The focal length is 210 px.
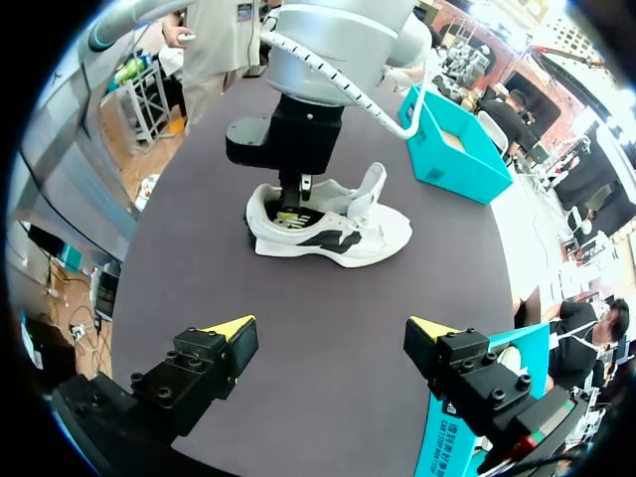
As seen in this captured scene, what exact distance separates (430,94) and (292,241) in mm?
723

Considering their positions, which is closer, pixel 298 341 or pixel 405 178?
pixel 298 341

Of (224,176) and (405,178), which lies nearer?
(224,176)

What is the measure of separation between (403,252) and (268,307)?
27.7 centimetres

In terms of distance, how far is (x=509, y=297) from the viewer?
1.413 ft

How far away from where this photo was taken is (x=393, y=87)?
1634 mm

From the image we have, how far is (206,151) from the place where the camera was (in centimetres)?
40.9

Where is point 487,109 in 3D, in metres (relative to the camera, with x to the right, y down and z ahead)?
(3.155, -2.744, 2.690)

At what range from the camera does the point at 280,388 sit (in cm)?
26.5

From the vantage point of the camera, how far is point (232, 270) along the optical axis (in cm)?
32.3

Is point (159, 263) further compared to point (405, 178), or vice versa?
point (405, 178)

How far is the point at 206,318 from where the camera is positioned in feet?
0.924

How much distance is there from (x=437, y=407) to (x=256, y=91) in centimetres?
99.5

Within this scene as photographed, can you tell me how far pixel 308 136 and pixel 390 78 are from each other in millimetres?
2242

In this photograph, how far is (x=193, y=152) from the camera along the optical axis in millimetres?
401

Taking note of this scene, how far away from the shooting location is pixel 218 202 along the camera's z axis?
366 millimetres

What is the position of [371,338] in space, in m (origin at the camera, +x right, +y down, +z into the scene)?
(0.066, 0.160, 0.327)

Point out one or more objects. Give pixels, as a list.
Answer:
- raised tongue (373, 188)
